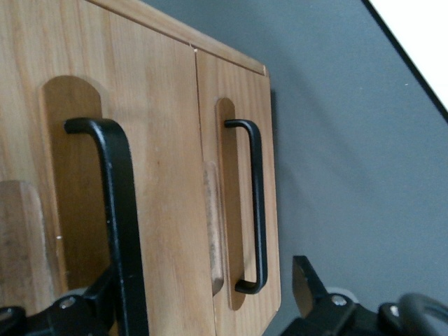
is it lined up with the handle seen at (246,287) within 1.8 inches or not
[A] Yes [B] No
B
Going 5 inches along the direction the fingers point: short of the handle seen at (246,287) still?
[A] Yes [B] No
B
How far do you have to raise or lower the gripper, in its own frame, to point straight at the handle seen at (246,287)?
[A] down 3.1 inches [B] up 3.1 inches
A
